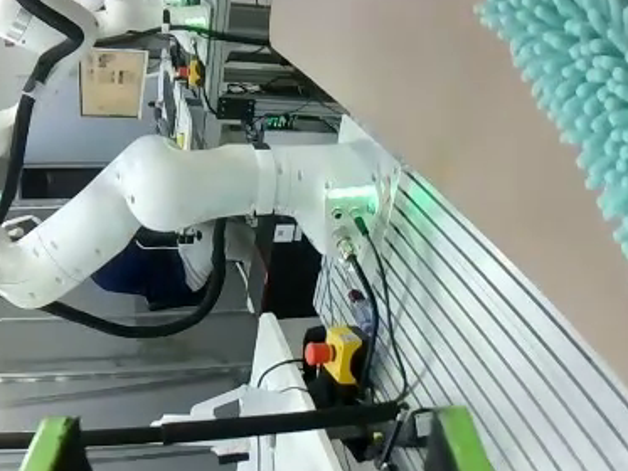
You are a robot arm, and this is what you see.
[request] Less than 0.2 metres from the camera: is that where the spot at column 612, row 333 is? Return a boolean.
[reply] false
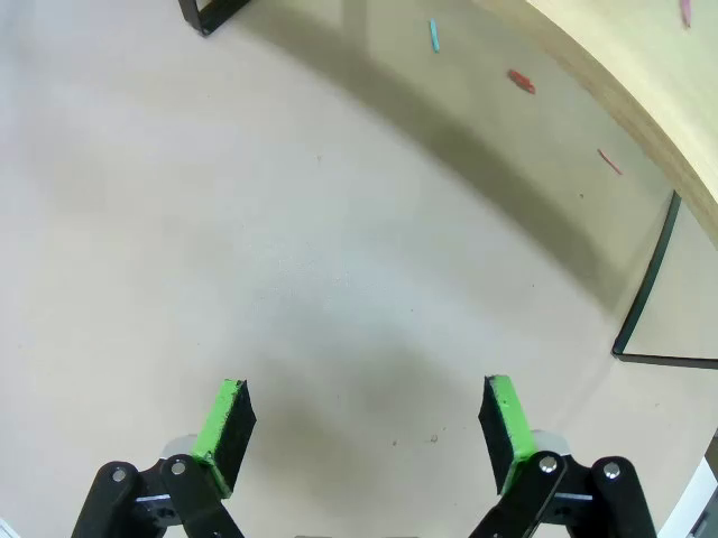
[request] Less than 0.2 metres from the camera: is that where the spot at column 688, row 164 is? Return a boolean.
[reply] true
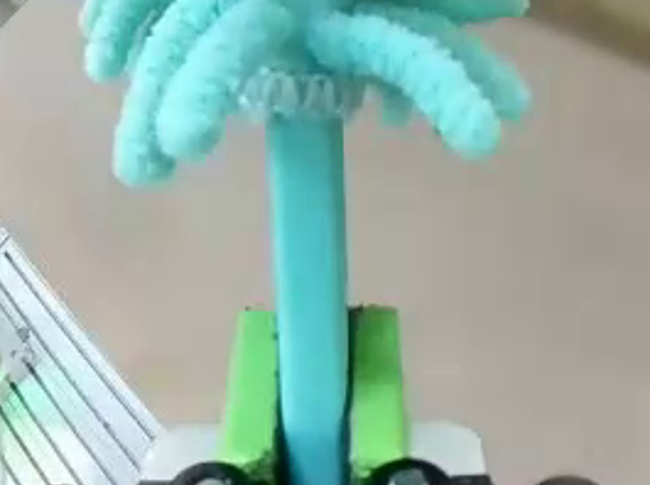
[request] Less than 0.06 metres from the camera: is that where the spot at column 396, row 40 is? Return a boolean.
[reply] false
